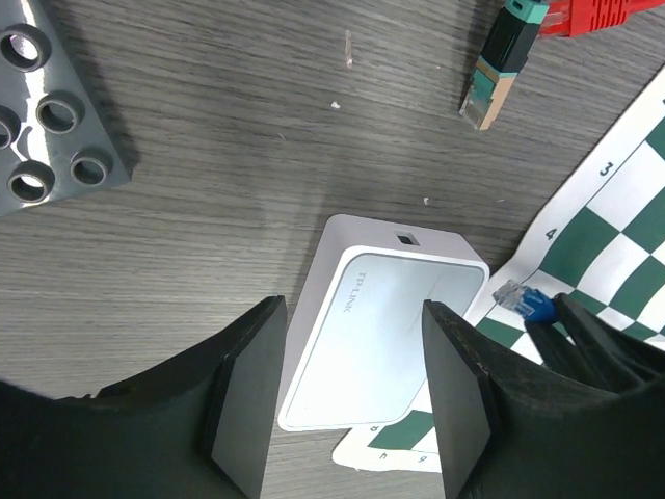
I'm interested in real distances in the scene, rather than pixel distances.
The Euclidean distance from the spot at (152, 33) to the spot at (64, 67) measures 0.9 inches.
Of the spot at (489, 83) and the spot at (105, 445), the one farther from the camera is the spot at (489, 83).
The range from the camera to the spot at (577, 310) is 7.9 inches.
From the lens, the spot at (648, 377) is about 7.0 inches away.
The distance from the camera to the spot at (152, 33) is 4.9 inches.
